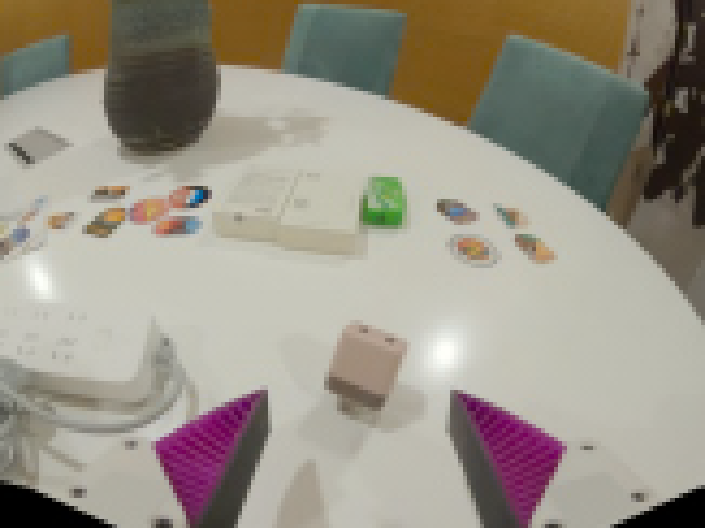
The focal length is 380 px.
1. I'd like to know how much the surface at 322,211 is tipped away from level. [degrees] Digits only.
1
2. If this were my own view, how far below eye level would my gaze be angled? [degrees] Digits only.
40
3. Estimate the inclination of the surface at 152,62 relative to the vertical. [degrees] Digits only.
17
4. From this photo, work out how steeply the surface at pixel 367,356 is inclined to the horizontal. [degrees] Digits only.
50
